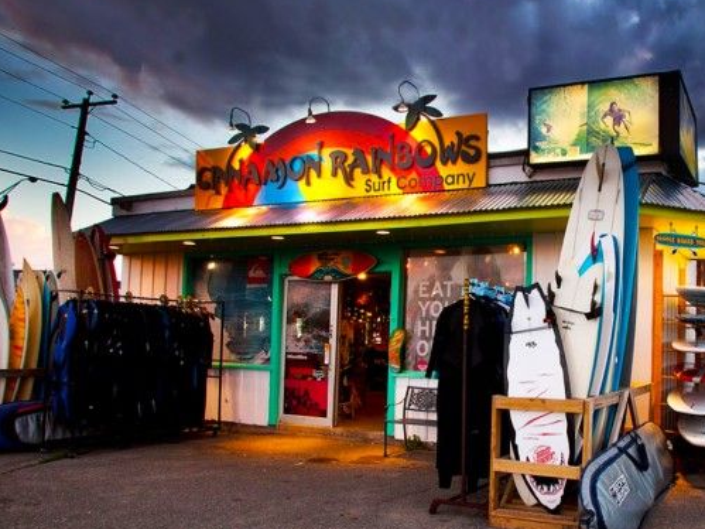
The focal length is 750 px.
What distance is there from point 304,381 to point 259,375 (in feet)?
2.45

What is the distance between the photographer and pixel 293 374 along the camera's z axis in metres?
10.9

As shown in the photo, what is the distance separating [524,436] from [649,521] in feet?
3.99

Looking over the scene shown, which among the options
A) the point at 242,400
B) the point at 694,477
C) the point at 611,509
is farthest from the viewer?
the point at 242,400

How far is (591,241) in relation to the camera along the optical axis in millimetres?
6682

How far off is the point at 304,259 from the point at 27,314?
12.6ft

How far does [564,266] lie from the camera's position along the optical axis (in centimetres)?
668

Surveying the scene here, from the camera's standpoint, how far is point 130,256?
1250 cm

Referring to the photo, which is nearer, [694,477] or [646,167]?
[694,477]

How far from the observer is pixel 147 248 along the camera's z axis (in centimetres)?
1184

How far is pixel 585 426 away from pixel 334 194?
19.5ft

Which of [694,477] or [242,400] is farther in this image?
[242,400]

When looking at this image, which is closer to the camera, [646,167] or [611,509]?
[611,509]

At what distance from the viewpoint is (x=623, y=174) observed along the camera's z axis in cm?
673

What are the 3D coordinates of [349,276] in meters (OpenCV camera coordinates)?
(-0.04, 0.17, 10.56)

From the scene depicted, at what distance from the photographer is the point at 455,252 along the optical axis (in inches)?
391

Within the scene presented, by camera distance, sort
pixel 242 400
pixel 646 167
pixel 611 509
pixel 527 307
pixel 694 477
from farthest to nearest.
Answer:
pixel 242 400
pixel 646 167
pixel 694 477
pixel 527 307
pixel 611 509

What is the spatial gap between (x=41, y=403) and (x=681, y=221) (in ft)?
24.8

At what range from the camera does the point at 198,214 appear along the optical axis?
1186cm

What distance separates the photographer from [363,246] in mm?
10478

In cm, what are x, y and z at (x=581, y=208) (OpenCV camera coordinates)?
(210, -51, 694)

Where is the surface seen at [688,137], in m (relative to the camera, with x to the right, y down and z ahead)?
(4.40, -1.65, 9.94)

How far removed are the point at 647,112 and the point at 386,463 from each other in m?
5.21
